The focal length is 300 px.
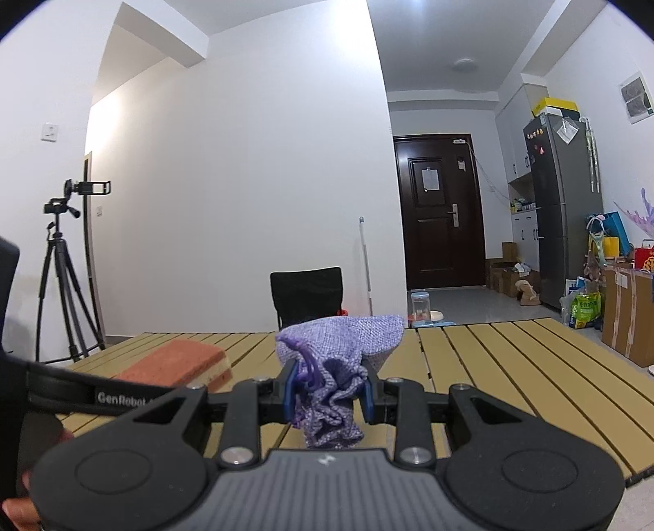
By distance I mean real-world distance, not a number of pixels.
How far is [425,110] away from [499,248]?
2.252 meters

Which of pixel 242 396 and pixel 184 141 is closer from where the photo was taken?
pixel 242 396

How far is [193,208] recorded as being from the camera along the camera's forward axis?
2057mm

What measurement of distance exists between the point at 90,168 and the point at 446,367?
141.79 inches

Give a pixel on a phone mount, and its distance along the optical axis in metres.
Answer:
[69, 266], 0.786 metres

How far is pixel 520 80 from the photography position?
7.561ft

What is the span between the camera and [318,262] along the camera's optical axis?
194.0 centimetres

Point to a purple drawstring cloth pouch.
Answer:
(348, 339)

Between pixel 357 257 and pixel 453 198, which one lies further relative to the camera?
pixel 453 198

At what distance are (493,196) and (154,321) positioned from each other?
435.3cm

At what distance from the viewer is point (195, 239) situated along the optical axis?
6.848 feet

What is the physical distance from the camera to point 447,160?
3.727 metres

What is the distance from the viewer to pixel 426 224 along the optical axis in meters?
3.931

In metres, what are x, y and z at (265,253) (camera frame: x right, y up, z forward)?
(-0.425, 0.282, 1.997)

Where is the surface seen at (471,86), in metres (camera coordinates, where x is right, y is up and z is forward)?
(1.933, 2.849, 3.080)

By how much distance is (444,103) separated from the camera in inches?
135.61

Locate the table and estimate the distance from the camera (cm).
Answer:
(510,367), 39.9 cm

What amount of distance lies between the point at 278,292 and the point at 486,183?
3.609 meters

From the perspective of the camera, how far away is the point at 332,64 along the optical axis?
1.683 metres

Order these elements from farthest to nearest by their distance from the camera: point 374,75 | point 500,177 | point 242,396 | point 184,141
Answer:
point 500,177, point 184,141, point 374,75, point 242,396
